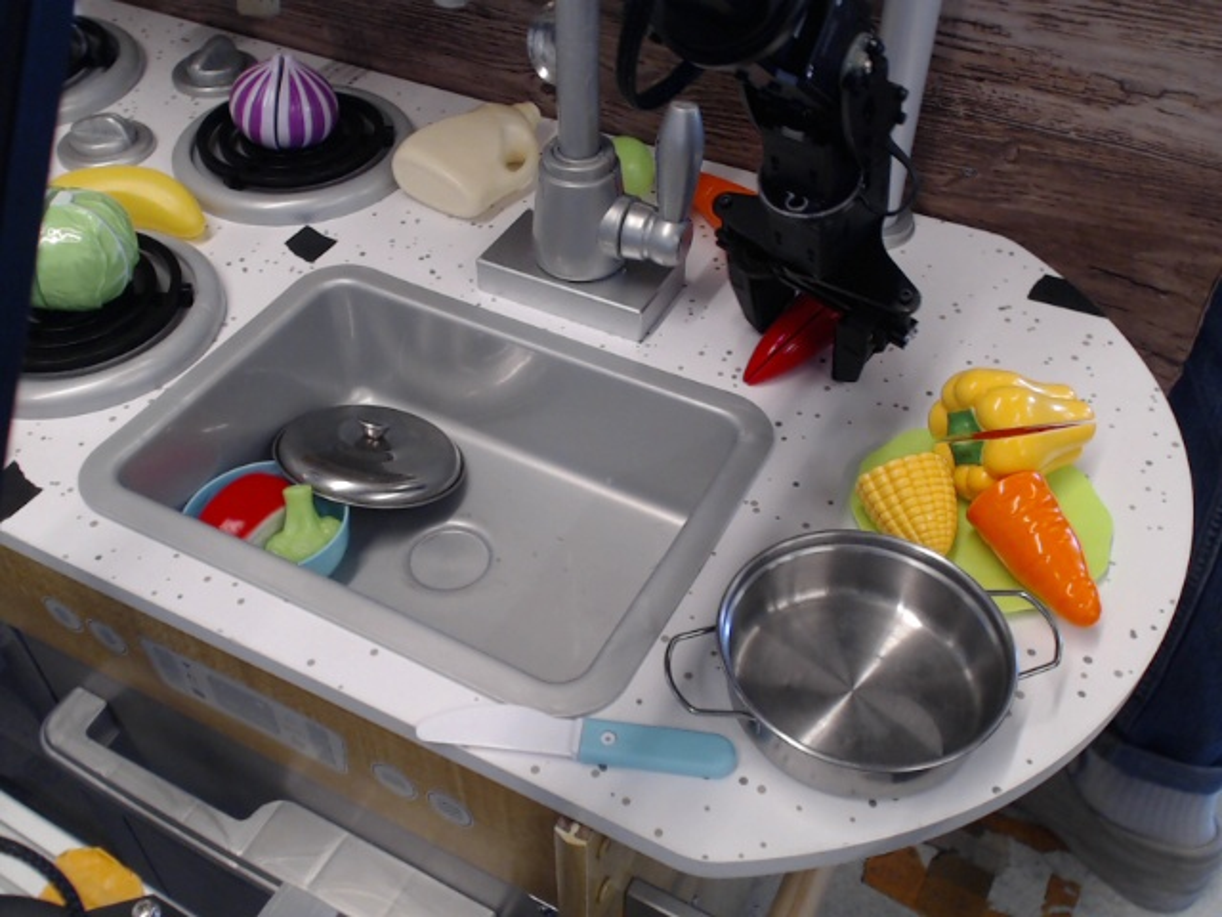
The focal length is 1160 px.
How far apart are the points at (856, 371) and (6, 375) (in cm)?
40.3
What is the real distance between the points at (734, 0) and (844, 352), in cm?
22.8
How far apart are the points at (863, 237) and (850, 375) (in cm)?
6.5
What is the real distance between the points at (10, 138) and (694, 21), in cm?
20.8
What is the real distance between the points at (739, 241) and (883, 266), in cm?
6.8
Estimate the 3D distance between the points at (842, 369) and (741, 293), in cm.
5.8
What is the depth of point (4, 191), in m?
0.152
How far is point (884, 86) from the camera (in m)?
0.412
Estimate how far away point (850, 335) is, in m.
0.493
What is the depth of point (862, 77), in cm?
38.7
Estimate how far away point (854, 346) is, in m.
0.498
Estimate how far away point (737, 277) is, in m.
0.523
